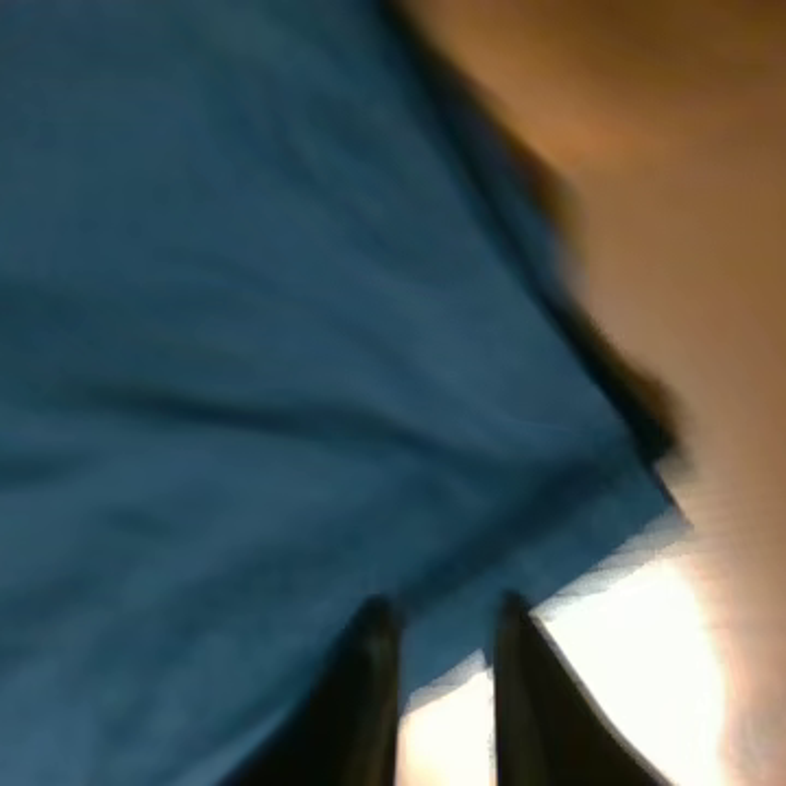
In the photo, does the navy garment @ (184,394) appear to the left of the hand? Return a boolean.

true

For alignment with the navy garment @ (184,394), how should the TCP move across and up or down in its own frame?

Left by 94 mm and down by 36 mm.

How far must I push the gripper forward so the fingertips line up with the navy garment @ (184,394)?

Roughly 158 mm.

